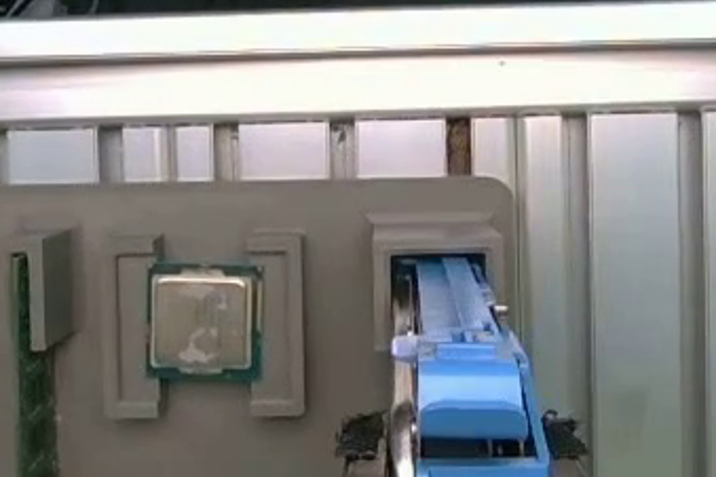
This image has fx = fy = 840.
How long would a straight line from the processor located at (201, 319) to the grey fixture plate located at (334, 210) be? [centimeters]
5.5 cm
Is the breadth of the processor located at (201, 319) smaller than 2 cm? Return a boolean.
false
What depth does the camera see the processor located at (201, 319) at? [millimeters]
266 mm
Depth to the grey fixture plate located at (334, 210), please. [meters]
0.278 m
